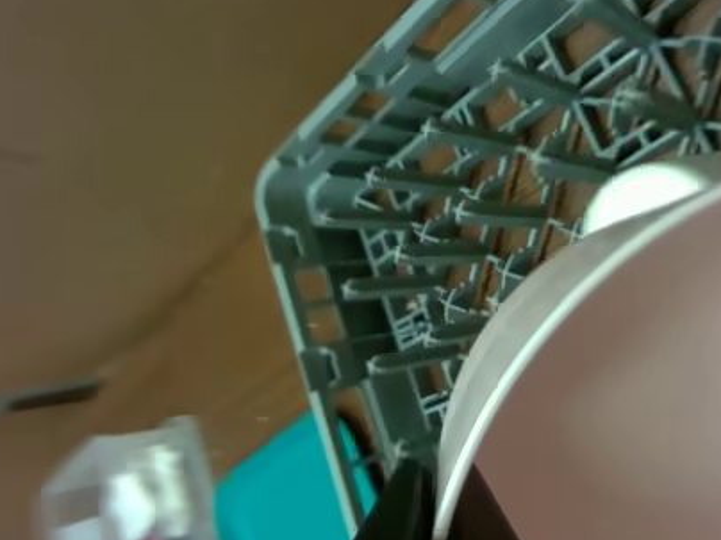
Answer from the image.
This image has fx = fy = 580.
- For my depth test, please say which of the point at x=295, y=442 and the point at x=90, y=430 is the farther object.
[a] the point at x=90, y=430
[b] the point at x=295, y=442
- a
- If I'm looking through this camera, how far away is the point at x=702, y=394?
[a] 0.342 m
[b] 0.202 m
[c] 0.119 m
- c
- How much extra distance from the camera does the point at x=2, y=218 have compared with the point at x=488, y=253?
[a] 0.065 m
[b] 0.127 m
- b
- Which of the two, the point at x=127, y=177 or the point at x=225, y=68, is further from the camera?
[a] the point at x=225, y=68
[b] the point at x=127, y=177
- b
